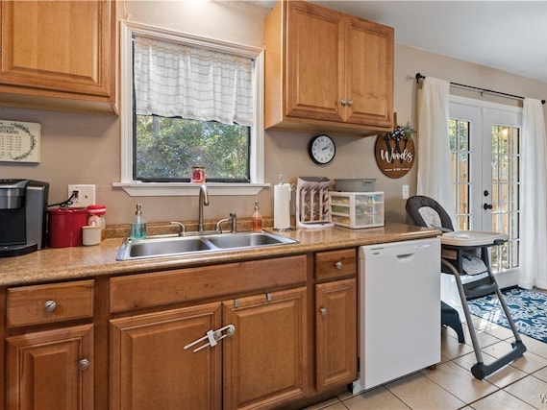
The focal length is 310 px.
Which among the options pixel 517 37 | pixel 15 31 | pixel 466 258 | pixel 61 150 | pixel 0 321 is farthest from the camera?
pixel 517 37

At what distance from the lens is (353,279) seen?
168 cm

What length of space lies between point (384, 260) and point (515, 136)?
117 inches

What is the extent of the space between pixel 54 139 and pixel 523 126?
4386 millimetres

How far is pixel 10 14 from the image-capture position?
1.31 metres

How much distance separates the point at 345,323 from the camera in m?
1.66

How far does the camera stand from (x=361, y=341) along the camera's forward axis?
5.52ft

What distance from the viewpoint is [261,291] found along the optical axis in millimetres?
1460

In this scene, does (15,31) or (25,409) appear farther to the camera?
(15,31)

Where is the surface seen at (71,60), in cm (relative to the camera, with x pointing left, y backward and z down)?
(92, -141, -66)

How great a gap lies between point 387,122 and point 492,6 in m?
1.09

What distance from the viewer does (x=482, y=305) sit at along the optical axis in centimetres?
302

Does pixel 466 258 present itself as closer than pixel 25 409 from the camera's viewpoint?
No

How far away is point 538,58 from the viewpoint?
3003 millimetres

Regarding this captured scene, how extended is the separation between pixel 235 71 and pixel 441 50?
2010mm

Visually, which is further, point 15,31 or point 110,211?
point 110,211

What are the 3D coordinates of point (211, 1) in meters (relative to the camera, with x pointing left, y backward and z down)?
(0.40, -2.00, -1.32)

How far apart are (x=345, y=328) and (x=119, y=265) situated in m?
1.17

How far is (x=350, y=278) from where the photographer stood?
65.7 inches

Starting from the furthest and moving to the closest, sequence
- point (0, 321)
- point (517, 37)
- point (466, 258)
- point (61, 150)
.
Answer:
1. point (517, 37)
2. point (466, 258)
3. point (61, 150)
4. point (0, 321)

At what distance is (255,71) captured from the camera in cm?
214

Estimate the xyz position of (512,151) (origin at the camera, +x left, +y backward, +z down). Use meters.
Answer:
(-2.71, -3.46, -0.61)

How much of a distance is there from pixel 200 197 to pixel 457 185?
8.50 feet
